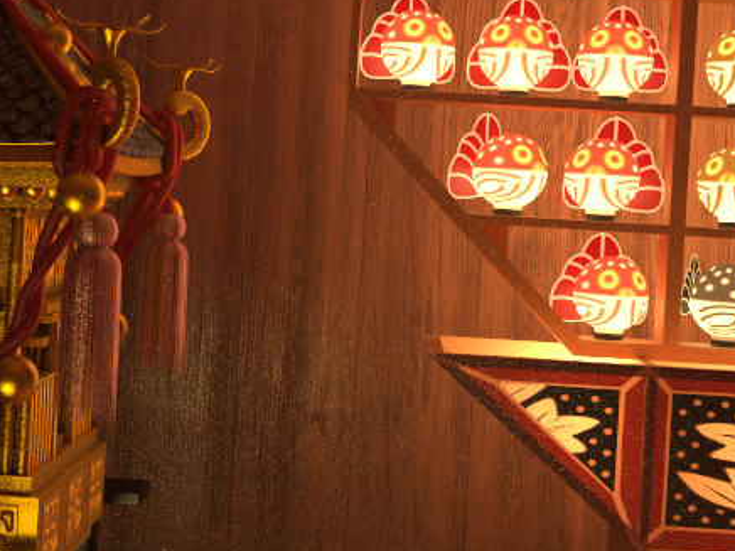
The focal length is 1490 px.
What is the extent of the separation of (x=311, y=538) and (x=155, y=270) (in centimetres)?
145

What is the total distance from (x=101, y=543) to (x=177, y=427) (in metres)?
0.31

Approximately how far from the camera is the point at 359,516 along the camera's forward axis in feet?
11.1

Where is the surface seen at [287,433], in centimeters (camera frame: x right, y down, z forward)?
(-18, 36, 339)

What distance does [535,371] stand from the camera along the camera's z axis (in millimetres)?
2611

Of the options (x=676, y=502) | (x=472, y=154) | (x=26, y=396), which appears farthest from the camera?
(x=472, y=154)

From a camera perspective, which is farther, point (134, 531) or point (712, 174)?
point (134, 531)

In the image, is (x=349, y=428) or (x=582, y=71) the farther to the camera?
(x=349, y=428)

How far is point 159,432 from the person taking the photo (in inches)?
134

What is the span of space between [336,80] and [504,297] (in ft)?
2.03

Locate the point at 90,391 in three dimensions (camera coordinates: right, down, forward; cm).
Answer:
(-29, 12, 159)

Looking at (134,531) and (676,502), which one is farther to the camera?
(134,531)

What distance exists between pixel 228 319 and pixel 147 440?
1.08ft

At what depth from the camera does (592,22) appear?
10.9 feet

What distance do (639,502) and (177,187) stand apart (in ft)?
4.30

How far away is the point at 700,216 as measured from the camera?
3339mm

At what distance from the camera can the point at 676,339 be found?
8.95 ft

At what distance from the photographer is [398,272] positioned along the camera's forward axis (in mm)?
3362

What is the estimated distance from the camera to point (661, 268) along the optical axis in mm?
2775

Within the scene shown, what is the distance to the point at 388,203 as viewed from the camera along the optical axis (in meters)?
3.35

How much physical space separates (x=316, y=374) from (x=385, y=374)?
0.51 feet

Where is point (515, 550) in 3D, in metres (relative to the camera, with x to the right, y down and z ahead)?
(0.33, 0.62, 3.39)

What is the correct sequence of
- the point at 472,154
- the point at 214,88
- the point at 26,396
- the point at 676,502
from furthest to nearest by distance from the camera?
the point at 214,88, the point at 472,154, the point at 676,502, the point at 26,396
